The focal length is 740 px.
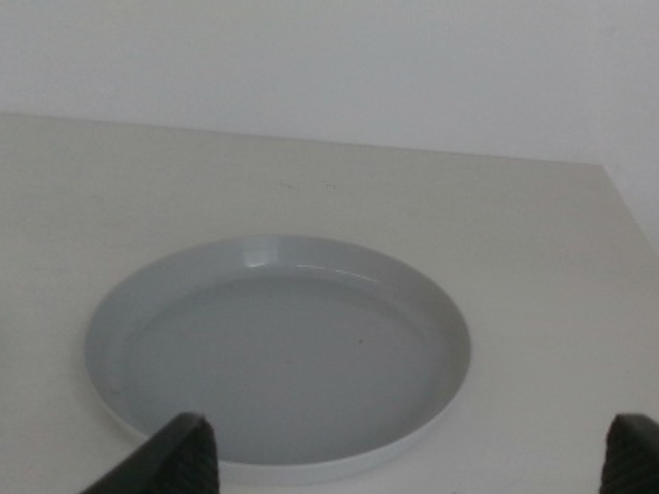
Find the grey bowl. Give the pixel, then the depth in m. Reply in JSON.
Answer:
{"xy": [280, 351], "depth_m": 0.395}

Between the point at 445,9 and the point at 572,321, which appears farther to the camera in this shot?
the point at 445,9

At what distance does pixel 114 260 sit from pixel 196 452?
1.246 feet

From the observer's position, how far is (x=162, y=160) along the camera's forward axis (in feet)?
1.951

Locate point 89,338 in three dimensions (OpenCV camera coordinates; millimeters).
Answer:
(-118, 45, 375)

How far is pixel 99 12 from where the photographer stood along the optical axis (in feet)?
1.987

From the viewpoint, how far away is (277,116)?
64.1cm

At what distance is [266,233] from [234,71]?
7.08 inches

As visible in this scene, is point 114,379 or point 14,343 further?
point 14,343

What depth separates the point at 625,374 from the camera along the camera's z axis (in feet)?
1.293

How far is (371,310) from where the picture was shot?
17.00 inches

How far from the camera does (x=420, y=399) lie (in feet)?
1.193

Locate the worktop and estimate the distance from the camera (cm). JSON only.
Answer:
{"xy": [180, 167], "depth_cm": 58.8}

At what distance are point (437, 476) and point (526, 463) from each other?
0.043 metres

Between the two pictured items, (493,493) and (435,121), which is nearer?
(493,493)

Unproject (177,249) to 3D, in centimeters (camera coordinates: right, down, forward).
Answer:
(-9.7, 0.2, 48.2)

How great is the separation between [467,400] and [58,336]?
0.702 feet

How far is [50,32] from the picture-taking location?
61.7 centimetres

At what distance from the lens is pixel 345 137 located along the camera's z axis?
0.647 meters
